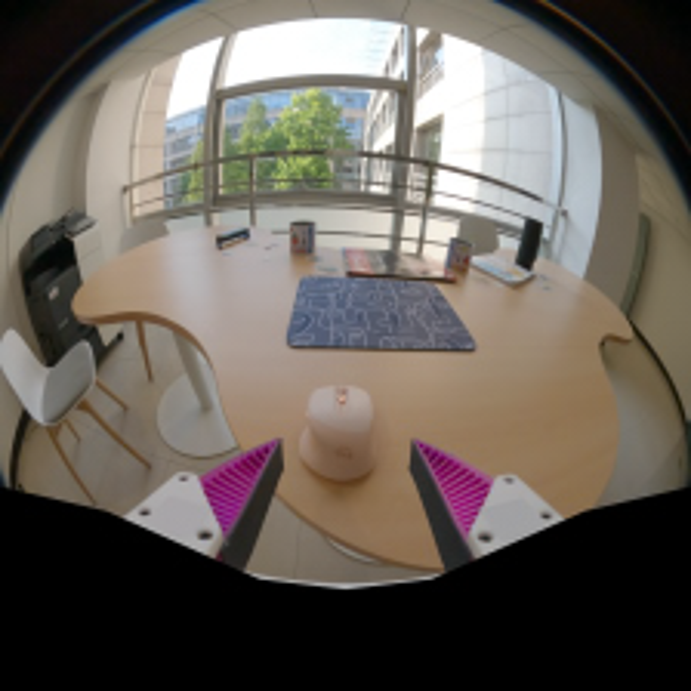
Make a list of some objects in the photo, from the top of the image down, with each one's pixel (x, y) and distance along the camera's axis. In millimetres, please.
1. white chair: [479, 232], 1501 mm
2. mug: [300, 232], 670 mm
3. mug: [461, 251], 663 mm
4. book: [359, 263], 650 mm
5. book: [495, 266], 764 mm
6. dark blue patterned mousepad: [328, 313], 454 mm
7. pink computer mouse: [334, 442], 222 mm

